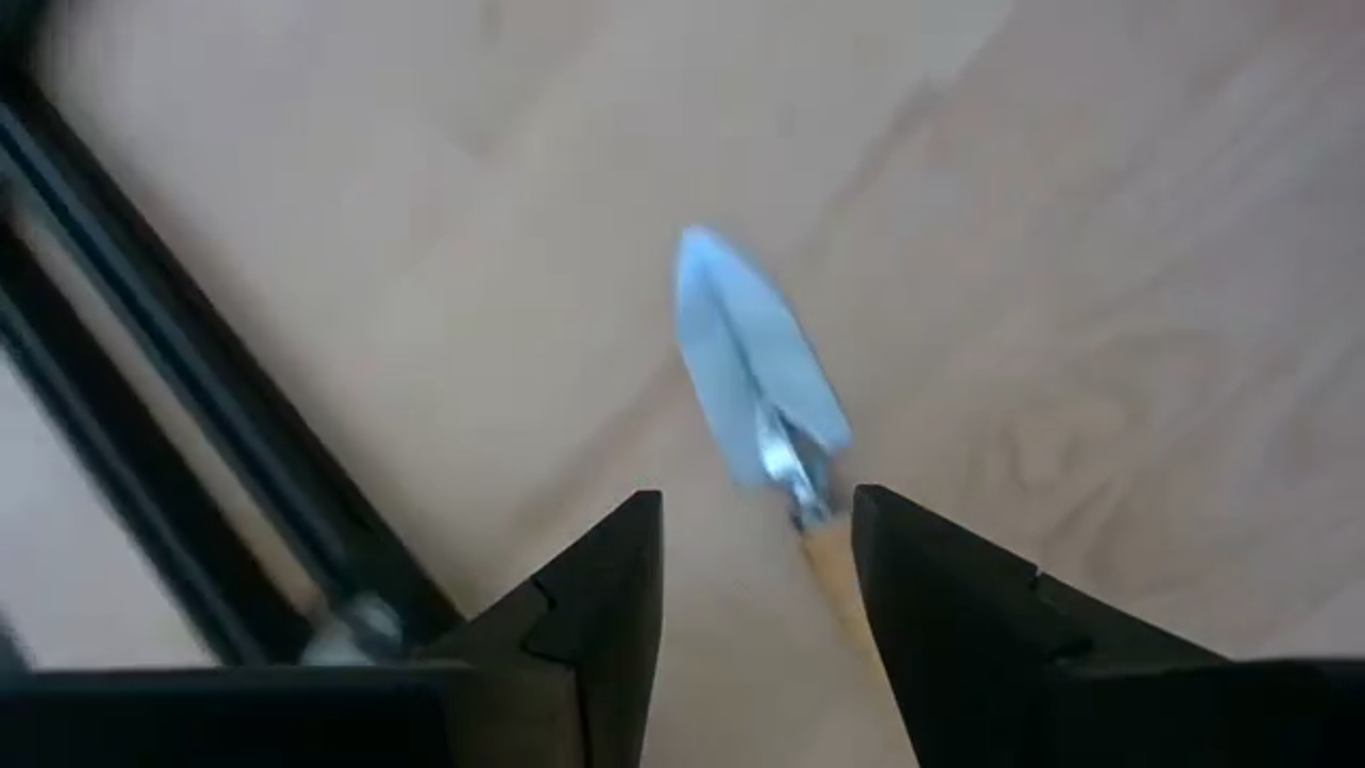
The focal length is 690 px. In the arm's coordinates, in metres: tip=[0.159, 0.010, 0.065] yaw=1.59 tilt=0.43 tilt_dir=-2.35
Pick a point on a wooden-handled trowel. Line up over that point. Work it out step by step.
Wooden-handled trowel: at (747, 372)
Where the gripper would land: (817, 447)
Error right in the picture ≈ -0.019 m
Error up in the picture ≈ 0.020 m
Picture right, in the arm's axes = (cos(yaw), sin(yaw)) = (cos(1.59), sin(1.59)) = (-0.019, 1.000)
Picture up, in the arm's axes = (-sin(yaw), cos(yaw)) = (-1.000, -0.019)
Move = error right × picture right + error up × picture up = -0.019 × (-0.019, 1.000) + 0.020 × (-1.000, -0.019) = (-0.020, -0.019) m
Target = tip + move = (0.159, 0.010) + (-0.020, -0.019) = (0.139, -0.009) m
Distance to move = √((-0.020)² + (-0.019)²) = 0.028 m
Lined up before the move (within 0.02 m)? 0.028 ≥ 0.02, so no
